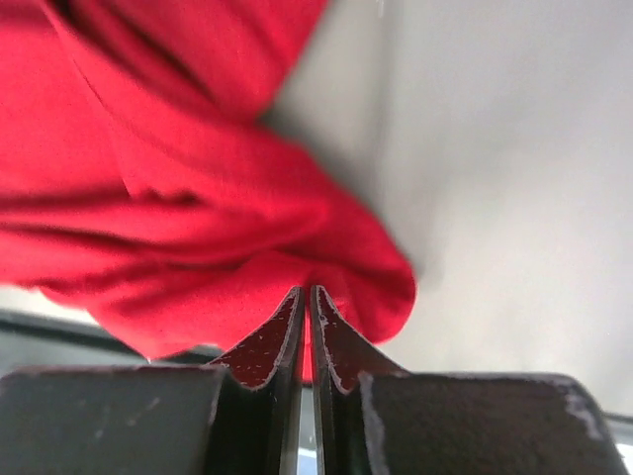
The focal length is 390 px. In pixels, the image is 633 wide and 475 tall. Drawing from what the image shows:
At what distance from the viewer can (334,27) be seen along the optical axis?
139mm

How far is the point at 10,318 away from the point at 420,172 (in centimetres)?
39.7

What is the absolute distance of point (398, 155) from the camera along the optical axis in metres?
0.167

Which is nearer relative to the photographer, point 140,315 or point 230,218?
point 230,218

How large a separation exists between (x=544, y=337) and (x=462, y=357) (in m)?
0.050

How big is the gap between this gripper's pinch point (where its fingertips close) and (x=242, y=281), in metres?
0.049

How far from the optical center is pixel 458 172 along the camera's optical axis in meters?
0.166

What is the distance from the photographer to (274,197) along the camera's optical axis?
0.164m

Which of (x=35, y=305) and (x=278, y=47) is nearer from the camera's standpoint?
(x=278, y=47)

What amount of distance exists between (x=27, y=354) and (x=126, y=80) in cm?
38.6

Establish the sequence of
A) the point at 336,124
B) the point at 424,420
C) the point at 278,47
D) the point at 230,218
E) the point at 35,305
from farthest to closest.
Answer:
1. the point at 35,305
2. the point at 230,218
3. the point at 336,124
4. the point at 278,47
5. the point at 424,420

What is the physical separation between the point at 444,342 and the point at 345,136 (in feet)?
0.491

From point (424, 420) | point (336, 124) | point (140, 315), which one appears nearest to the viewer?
point (424, 420)

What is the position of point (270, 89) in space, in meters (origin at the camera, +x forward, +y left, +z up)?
(0.149, 0.018, 0.058)

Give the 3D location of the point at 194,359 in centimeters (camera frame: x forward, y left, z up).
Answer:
(33.0, 10.4, -10.2)

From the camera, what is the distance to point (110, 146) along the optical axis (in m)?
0.193

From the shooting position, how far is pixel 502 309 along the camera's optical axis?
0.214m

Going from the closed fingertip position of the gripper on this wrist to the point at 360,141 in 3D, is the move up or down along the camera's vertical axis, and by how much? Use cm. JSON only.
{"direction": "up", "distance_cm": 6.3}

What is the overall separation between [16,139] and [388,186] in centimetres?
19.3

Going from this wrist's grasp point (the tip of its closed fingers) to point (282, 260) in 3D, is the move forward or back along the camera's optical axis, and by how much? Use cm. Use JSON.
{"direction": "forward", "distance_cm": 3.7}

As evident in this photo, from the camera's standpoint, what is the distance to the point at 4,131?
197 millimetres

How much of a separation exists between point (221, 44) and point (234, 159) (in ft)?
0.139

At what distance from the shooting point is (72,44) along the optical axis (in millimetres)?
137

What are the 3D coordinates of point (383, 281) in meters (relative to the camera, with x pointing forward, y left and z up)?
(0.197, -0.034, -0.021)

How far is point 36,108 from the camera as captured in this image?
0.186 metres

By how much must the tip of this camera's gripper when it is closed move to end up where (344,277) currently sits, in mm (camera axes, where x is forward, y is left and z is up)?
(37, -17, 3)

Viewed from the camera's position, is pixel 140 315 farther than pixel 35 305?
No
